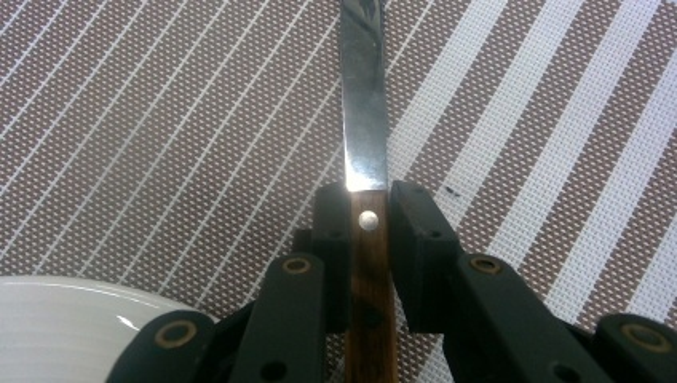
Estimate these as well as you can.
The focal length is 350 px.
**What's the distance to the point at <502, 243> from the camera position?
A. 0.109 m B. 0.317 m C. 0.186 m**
A.

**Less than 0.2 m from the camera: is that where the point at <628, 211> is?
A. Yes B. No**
A.

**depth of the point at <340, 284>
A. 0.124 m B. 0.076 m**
B.

